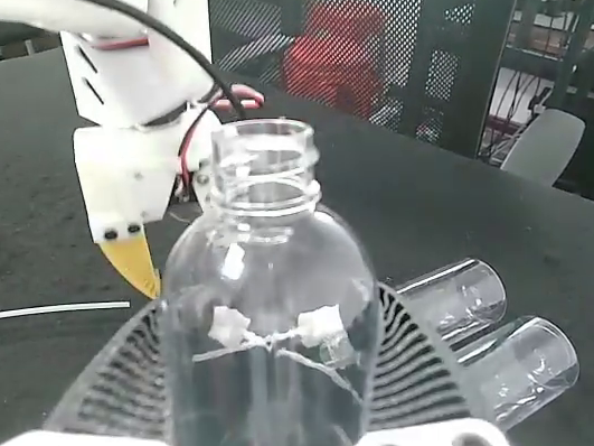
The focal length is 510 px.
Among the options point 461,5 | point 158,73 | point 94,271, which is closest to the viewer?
point 158,73

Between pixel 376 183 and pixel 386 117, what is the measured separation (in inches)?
6.59

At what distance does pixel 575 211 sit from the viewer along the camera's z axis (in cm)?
38.2

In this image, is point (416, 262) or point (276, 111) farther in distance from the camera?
point (276, 111)

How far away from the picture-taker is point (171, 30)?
0.650 ft

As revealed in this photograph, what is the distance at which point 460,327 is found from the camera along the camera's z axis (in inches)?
11.18

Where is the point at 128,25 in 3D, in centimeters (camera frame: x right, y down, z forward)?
(-6.5, -7.6, 19.4)

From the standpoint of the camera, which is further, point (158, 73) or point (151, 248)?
point (151, 248)

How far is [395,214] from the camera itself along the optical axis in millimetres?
371

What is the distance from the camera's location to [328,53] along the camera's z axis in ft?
1.77

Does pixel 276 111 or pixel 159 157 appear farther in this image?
pixel 276 111

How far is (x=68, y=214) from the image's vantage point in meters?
0.36

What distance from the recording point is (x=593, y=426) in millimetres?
254

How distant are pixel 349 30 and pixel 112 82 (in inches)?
13.65

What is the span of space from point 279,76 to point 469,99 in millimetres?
227

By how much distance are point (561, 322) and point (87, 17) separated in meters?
0.29

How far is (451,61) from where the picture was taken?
465 mm

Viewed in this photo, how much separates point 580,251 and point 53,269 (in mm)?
347

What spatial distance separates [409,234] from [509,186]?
0.11 meters

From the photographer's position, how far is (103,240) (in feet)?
0.81

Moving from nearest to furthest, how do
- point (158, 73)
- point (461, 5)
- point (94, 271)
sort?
point (158, 73), point (94, 271), point (461, 5)

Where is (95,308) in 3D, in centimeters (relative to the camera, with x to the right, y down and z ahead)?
(-11.6, 4.9, 29.7)

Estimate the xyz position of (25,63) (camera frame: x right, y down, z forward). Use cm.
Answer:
(-29.6, -17.4, 55.2)
